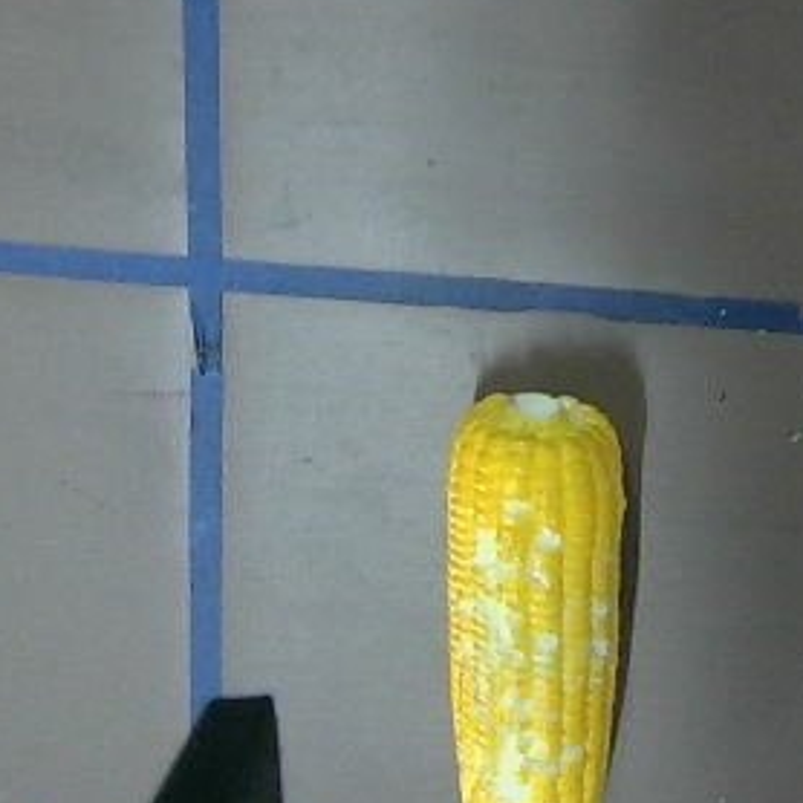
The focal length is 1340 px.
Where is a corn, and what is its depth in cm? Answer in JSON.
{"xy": [538, 475], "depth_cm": 36.0}
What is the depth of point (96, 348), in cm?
40.3
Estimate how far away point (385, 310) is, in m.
0.40
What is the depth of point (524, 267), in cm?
39.5
